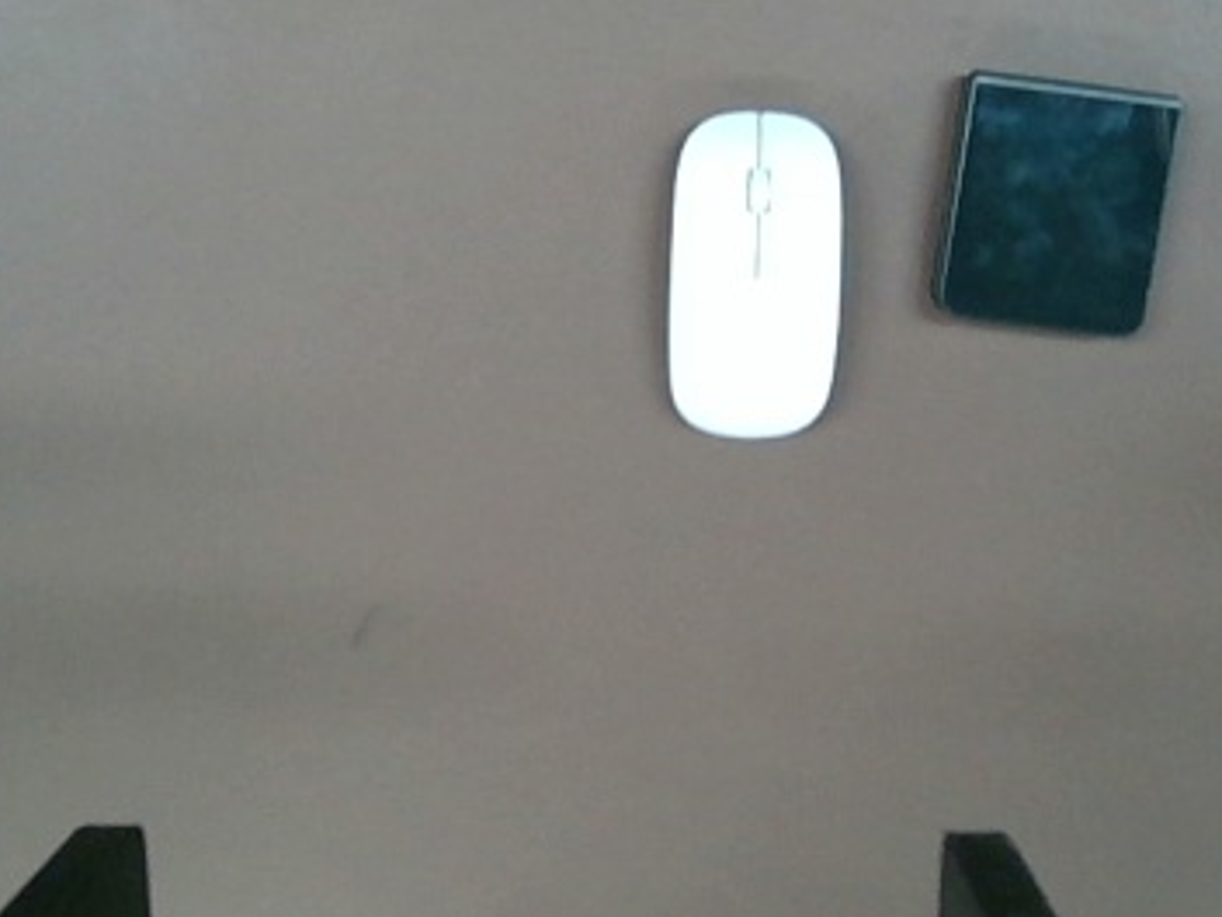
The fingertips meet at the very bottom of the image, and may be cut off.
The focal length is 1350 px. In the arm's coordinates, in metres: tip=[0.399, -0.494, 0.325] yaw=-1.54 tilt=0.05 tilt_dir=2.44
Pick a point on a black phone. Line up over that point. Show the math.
Black phone: at (1060, 164)
Going straight down, the gripper lands at: (633, 454)
Error right in the image ≈ 0.147 m
Error up in the image ≈ 0.101 m
Image right, in the arm's axes = (cos(yaw), sin(yaw)) = (cos(-1.54), sin(-1.54)) = (0.031, -1.000)
Image up, in the arm's axes = (-sin(yaw), cos(yaw)) = (1.000, 0.031)
Move = error right × image right + error up × image up = 0.147 × (0.031, -1.000) + 0.101 × (1.000, 0.031) = (0.106, -0.144) m
Goal = tip + move = (0.399, -0.494) + (0.106, -0.144) = (0.505, -0.638) m
Length of the move = √(0.106² + (-0.144)²) = 0.179 m
Lined up before the move (within 0.02 m)? 0.179 ≥ 0.02, so no
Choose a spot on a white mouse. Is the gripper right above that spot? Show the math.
White mouse: at (762, 171)
Going straight down, the gripper lands at: (633, 454)
Error right in the image ≈ 0.046 m
Error up in the image ≈ 0.100 m
Image right, in the arm's axes = (cos(yaw), sin(yaw)) = (cos(-1.54), sin(-1.54)) = (0.031, -1.000)
Image up, in the arm's axes = (-sin(yaw), cos(yaw)) = (1.000, 0.031)
Move = error right × image right + error up × image up = 0.046 × (0.031, -1.000) + 0.100 × (1.000, 0.031) = (0.101, -0.043) m
Goal = tip + move = (0.399, -0.494) + (0.101, -0.043) = (0.500, -0.537) m
Length of the move = √(0.101² + (-0.043)²) = 0.110 m
Lined up (within 0.02 m)? 0.110 ≥ 0.02, so no
